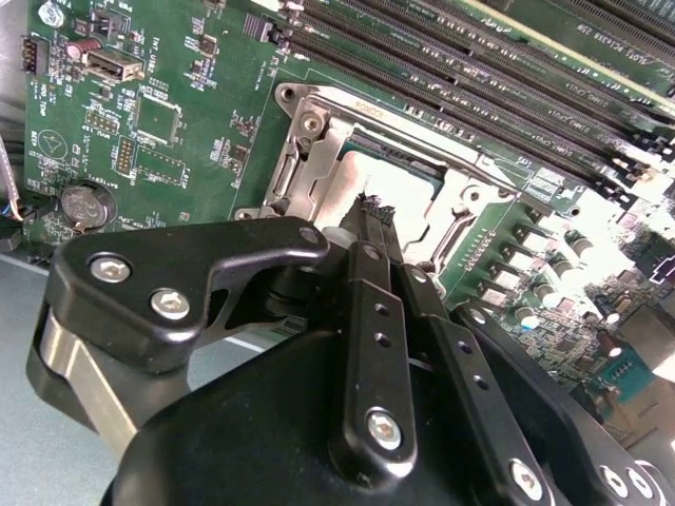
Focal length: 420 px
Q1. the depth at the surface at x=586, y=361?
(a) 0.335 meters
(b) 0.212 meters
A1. (b) 0.212 meters

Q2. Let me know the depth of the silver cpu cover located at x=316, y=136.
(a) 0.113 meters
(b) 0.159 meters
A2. (b) 0.159 meters

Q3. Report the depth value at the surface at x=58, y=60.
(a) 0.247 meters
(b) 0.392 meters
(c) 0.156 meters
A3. (c) 0.156 meters

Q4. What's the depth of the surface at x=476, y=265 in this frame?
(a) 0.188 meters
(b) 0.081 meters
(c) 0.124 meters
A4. (a) 0.188 meters

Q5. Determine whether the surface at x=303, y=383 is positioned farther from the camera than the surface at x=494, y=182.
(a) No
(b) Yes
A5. (a) No

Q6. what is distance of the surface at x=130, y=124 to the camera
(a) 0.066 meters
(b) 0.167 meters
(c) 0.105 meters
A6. (b) 0.167 meters

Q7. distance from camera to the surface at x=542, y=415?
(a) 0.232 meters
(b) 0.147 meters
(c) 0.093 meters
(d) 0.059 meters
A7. (c) 0.093 meters

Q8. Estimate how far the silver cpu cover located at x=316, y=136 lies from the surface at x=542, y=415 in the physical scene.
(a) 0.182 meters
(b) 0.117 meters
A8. (b) 0.117 meters

